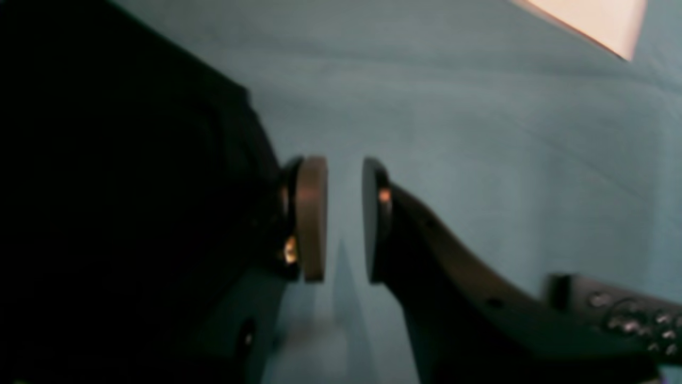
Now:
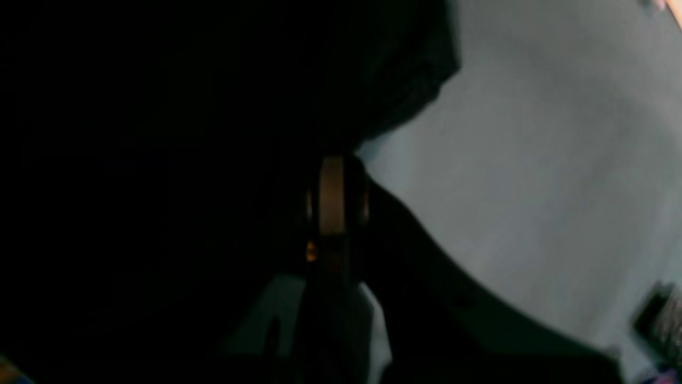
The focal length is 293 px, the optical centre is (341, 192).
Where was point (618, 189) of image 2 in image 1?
[432, 197]
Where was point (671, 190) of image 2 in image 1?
[494, 174]
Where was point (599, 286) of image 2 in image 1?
hidden
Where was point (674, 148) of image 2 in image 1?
[474, 130]
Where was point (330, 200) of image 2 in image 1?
moved
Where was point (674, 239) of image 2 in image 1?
[526, 222]
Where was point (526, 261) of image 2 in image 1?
[368, 309]
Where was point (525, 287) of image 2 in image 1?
[380, 337]
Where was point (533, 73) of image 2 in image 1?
[286, 123]
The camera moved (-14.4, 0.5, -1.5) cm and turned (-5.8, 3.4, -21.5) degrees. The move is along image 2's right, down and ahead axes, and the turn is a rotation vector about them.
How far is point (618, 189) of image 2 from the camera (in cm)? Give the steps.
Same point in image 1: (432, 197)
Lens distortion: small
Without the rotation = (432, 197) rotated by (5.8, -3.4, 21.5) degrees = (411, 197)
Shift in x = 411 - 618 = -207 px
Pixels from centre = 411 - 341 = 70 px
Depth = (focal length × move right - pixels from centre × move ahead) / shift = (293 × (-14.4) - 70 × (-1.5)) / (-207) = (-4219.2 - (-105)) / (-207) = -4114.2 / (-207) = 19.9 cm
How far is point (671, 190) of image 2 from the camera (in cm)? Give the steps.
Same point in image 1: (494, 174)
Lens distortion: too large to triangulate
Depth ≈ 19.7 cm
